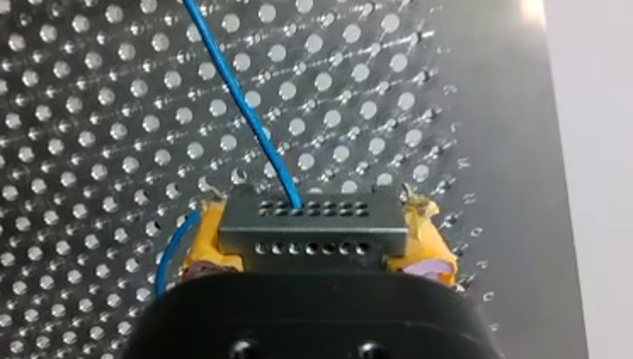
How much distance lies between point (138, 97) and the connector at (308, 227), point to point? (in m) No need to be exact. 0.20 meters
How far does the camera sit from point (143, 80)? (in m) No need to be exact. 0.28 meters
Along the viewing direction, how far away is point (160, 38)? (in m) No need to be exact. 0.28 meters
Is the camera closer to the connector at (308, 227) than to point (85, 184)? yep
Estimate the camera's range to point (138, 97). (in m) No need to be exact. 0.28 meters
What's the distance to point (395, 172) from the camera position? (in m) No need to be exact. 0.28 meters
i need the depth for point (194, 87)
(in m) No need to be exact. 0.28 meters
